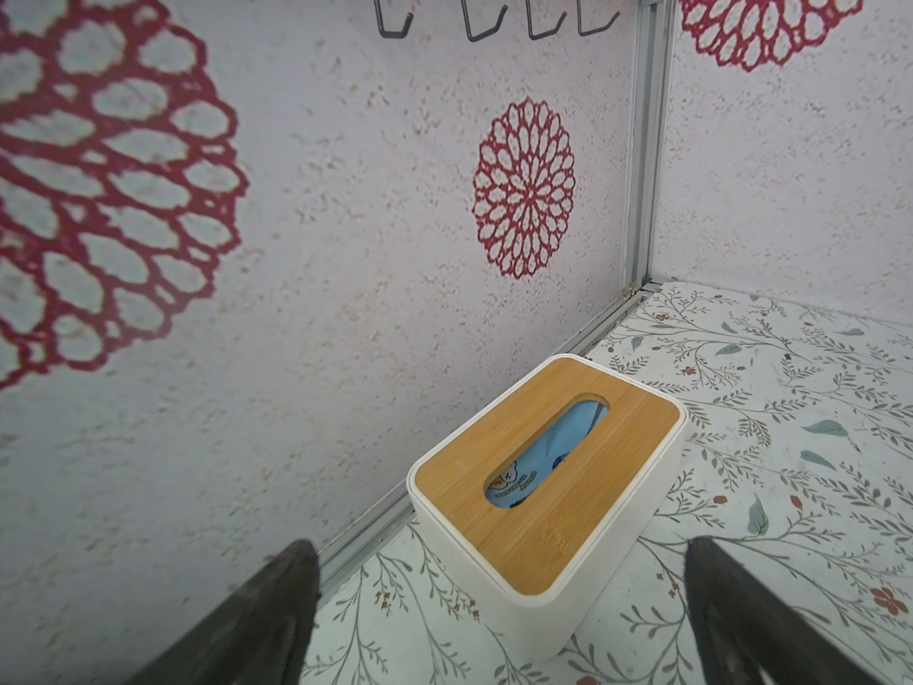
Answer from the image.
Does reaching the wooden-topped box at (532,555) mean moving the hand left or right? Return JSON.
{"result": "right"}
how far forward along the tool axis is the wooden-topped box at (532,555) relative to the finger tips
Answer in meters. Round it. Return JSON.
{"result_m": 0.07}
